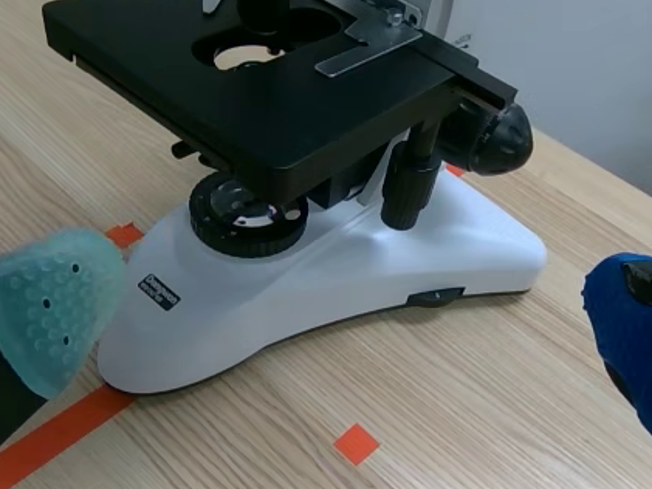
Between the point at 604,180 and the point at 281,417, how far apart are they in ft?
1.284

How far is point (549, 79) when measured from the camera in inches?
52.11

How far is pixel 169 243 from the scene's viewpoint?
13.46 inches

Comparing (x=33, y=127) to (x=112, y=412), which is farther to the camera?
(x=33, y=127)

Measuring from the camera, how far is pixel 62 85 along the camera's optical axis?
21.12 inches

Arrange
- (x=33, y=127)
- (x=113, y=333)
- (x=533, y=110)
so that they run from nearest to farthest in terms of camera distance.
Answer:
(x=113, y=333) → (x=33, y=127) → (x=533, y=110)

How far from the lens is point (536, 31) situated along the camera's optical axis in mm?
1281

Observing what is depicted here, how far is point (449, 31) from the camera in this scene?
12.28 inches

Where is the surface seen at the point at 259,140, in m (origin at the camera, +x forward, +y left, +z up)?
(0.218, 0.023, 0.037)

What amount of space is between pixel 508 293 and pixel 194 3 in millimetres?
283

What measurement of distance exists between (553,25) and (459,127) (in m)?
1.076

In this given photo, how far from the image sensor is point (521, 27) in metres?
1.296

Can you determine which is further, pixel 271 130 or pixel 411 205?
pixel 411 205

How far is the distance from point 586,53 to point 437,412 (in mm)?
1136

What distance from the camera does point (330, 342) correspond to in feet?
1.256

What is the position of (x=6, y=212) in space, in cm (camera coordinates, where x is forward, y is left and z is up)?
(42.8, 21.1, 2.1)

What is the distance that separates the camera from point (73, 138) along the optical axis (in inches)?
19.25

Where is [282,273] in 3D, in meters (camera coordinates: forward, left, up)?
(0.339, 0.023, -0.016)

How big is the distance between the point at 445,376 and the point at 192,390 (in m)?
0.152

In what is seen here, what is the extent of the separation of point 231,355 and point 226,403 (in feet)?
0.098

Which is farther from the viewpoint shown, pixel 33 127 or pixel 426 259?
pixel 33 127

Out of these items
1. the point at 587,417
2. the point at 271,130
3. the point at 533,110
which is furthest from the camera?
the point at 533,110

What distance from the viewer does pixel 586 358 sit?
1.312 ft
